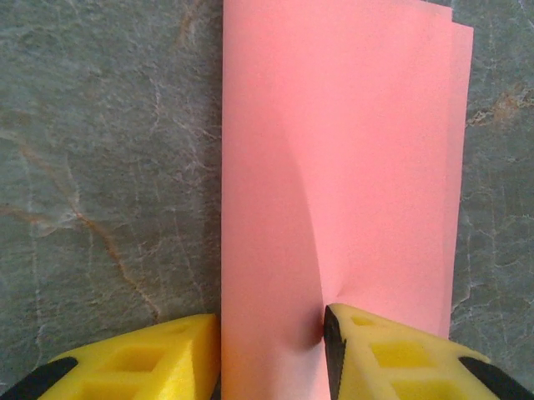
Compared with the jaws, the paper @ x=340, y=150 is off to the right.
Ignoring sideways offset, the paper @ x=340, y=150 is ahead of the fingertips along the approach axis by 26 millimetres.
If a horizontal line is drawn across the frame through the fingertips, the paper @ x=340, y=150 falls above it.
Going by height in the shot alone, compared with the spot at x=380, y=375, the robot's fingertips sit higher.
